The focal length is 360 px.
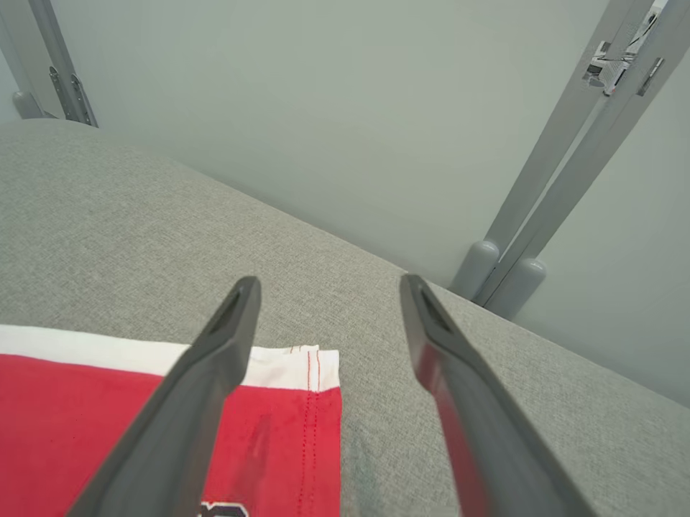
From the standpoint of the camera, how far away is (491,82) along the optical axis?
15.79 inches

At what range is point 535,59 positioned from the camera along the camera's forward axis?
37.1 cm

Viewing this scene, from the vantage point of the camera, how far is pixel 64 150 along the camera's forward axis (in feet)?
1.12

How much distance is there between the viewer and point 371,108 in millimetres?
477

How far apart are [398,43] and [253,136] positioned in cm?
29.0

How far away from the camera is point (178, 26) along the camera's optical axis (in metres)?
0.53

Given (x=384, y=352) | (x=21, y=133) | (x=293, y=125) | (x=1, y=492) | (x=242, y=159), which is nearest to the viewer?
(x=1, y=492)

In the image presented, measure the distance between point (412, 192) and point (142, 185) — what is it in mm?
358

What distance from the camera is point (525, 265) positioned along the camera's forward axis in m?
0.52

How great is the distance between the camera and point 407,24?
0.40 metres

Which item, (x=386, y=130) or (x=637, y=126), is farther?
(x=386, y=130)

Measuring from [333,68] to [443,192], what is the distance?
0.23 meters

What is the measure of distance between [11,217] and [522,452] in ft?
1.20

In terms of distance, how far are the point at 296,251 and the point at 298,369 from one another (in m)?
0.12

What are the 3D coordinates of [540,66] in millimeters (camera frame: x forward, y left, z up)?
(373, -200, 198)

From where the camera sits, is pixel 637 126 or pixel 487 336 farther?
pixel 637 126

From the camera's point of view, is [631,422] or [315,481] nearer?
[315,481]

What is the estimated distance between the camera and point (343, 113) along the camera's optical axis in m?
0.50

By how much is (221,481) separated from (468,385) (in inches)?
5.34

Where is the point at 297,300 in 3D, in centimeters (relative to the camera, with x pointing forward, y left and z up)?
(24.7, 3.3, -3.0)

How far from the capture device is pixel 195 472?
6.2 cm

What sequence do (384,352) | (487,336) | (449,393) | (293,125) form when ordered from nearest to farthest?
1. (449,393)
2. (384,352)
3. (487,336)
4. (293,125)

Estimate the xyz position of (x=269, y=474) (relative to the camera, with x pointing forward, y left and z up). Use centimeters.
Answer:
(16.0, 3.4, -10.0)
